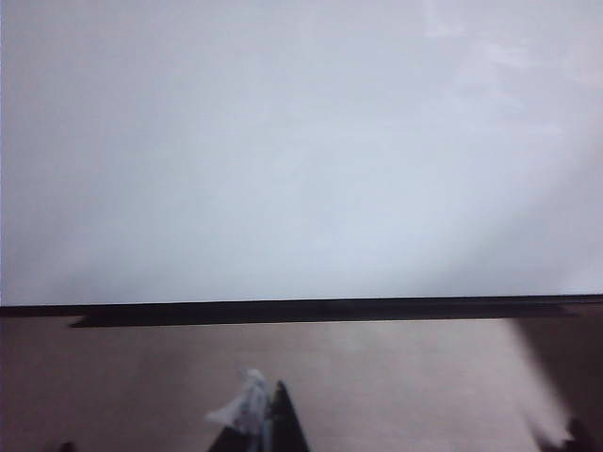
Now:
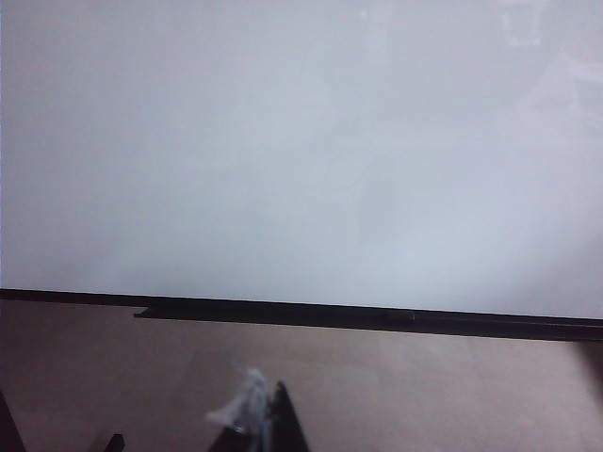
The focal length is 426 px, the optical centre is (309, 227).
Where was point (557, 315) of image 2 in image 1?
[482, 294]
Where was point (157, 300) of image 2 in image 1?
[92, 309]
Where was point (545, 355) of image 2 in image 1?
[482, 327]
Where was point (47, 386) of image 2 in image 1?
out of view
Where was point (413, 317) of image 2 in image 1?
[352, 306]
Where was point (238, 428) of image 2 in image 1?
on the gripper
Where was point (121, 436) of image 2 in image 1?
[71, 444]
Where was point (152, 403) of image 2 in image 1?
[99, 410]
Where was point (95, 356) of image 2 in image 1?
[34, 367]
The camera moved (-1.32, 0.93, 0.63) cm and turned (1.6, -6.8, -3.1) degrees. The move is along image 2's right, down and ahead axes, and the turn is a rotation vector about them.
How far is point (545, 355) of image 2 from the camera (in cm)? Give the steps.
Same point in image 1: (482, 327)
Lens distortion: small
Without the rotation = (482, 327) rotated by (-1.6, 6.8, 3.1) degrees = (539, 357)
Shift in x = 539 - 545 = -6 px, too small to triangulate
Depth by eye ~ 141.1 cm
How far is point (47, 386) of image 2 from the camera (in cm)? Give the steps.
Same point in image 1: out of view, so can't triangulate
Depth by eye ~ 124.3 cm
